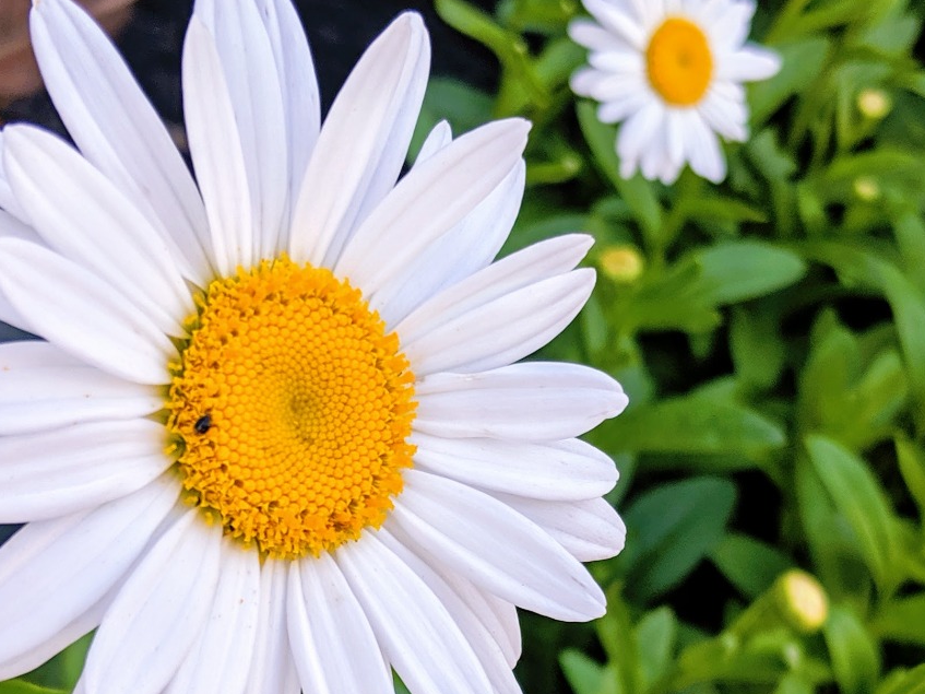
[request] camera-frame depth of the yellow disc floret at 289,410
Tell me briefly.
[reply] 8.4 inches from the camera.
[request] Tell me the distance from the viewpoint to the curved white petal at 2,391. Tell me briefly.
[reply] Depth: 7.4 inches.
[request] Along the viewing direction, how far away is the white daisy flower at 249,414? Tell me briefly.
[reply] It's roughly 8.2 inches from the lens.
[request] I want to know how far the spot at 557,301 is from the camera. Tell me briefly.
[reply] Approximately 8.2 inches.
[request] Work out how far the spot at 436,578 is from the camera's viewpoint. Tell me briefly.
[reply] It's about 8.5 inches away.
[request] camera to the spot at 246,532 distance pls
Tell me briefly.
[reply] I'd estimate 8.2 inches.
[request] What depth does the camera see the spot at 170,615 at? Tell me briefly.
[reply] Looks like 7.8 inches.
